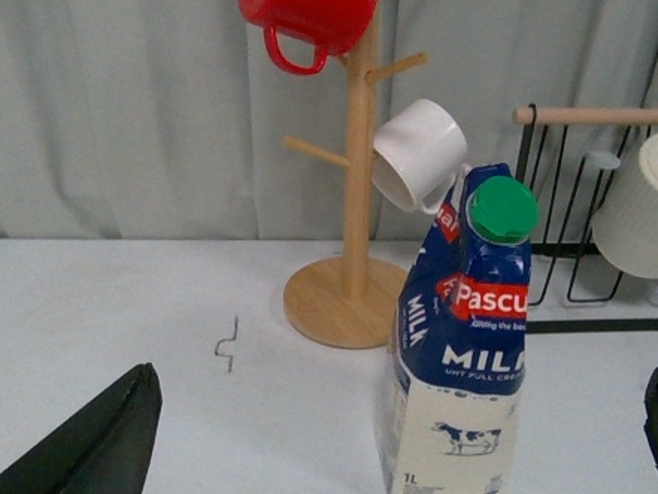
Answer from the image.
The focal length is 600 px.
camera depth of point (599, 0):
48.3 cm
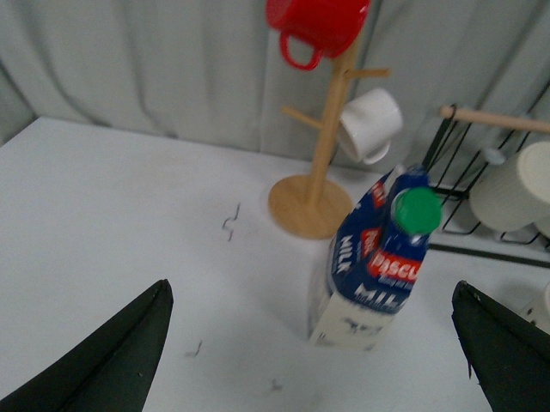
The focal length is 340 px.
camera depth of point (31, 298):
37.7 cm
